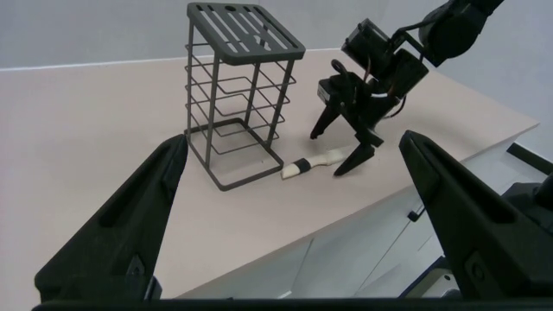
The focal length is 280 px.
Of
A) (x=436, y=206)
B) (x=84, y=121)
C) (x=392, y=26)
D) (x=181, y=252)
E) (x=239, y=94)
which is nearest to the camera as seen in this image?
(x=436, y=206)

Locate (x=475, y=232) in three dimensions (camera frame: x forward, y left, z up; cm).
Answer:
(8.1, -5.8, -2.1)

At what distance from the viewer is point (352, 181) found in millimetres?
493

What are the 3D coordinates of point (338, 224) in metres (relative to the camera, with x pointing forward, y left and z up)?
(0.422, -0.094, -0.096)

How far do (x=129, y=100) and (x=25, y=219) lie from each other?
0.944 ft

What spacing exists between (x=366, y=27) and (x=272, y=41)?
160 mm

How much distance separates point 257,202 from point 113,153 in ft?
0.757

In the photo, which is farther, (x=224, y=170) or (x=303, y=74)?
(x=303, y=74)

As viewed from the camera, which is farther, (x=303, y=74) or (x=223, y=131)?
(x=303, y=74)

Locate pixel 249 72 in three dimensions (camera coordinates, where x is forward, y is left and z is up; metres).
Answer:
(0.743, 0.068, 0.230)

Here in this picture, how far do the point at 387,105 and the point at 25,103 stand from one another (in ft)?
1.971

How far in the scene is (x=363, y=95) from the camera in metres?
0.446

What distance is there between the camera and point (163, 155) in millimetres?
109

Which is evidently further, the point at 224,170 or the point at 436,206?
the point at 224,170

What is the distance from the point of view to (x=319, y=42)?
1022mm

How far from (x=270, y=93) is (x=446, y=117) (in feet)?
1.661

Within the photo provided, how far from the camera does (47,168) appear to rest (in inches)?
14.97

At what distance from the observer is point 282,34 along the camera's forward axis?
0.373m

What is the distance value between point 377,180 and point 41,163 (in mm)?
520

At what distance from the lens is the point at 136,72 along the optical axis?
63.6 centimetres

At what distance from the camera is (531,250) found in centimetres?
7.0

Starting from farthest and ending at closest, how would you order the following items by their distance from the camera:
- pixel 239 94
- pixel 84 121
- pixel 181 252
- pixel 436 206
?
pixel 239 94 → pixel 84 121 → pixel 181 252 → pixel 436 206

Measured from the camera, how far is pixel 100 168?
15.67 inches
